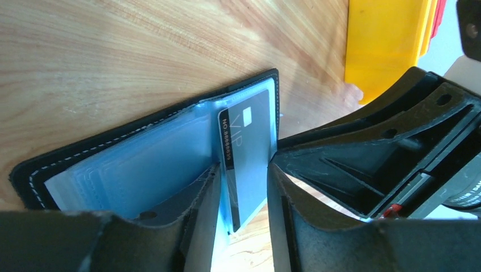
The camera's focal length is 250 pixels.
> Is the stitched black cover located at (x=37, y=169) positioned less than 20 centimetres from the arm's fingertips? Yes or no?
yes
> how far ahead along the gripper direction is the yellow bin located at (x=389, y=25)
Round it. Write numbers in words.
eighteen centimetres
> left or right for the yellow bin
right
